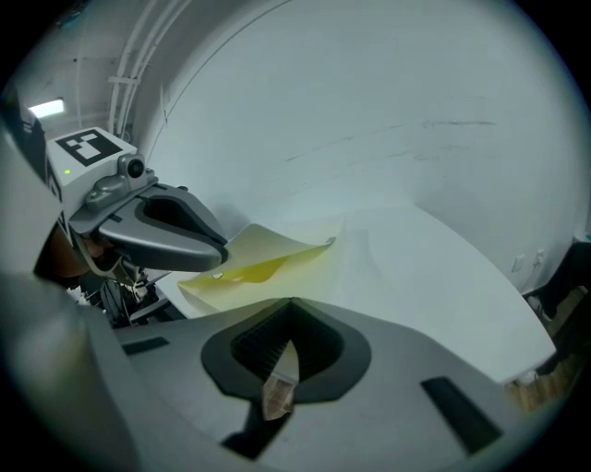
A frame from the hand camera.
camera to pixel 186,171 distance pls

Pixel 186,171 sits about 102.9 cm away.

Is pixel 391,193 further away from the camera than pixel 276,148? Reply YES or NO.

NO

Depth reading at pixel 410,297?

13.9 cm or so.

what is distance of pixel 195,182 to the camera

Estimated at 101.4 cm.

What's the depth to pixel 394,135?

40.0 cm or so.

Work out how far pixel 257,131 is from the camera's viewpoint.

Maybe 62.9 cm.

Estimate how far pixel 410,297 lies from pixel 391,193 in the physical scene.

approx 48.9 cm

Pixel 257,131 to pixel 276,148, how far?

Roughly 16.2 cm in a straight line.

